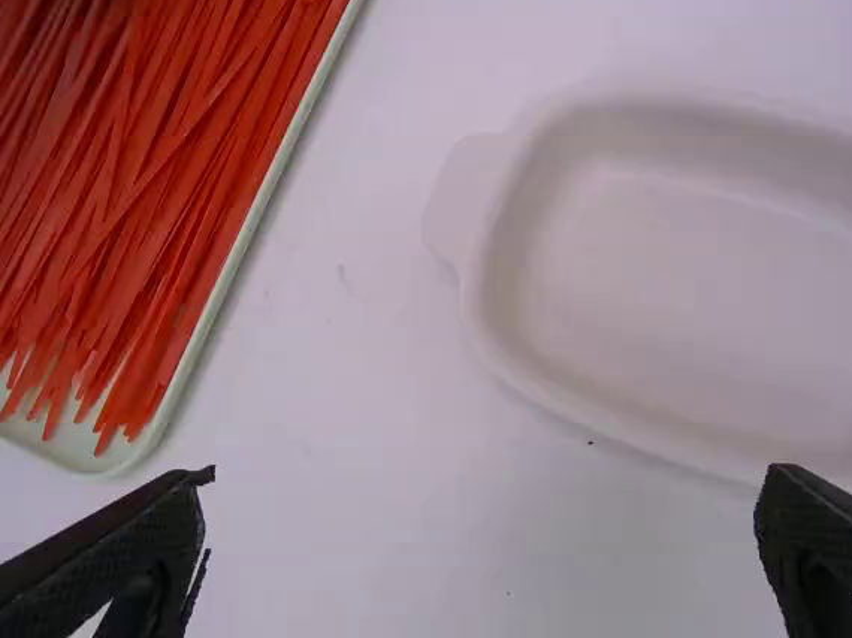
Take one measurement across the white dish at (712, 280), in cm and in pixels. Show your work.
Actual span ≈ 14.4 cm
Opposite edges: (669, 459), (727, 104)
Apparent span = sqrt((727 - 669)^2 + (459 - 104)^2) = 360 px
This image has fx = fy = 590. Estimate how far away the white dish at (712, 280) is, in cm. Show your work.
Depth = focal length * actual span / apparent span = 590 * 14.4 / 360 = 23.6 cm
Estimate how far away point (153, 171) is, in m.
0.312
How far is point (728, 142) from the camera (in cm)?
25.1
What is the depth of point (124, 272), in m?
0.300
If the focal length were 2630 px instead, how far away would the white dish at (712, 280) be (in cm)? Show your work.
Depth = focal length * actual span / apparent span = 2630 * 14.4 / 360 = 105.2 cm
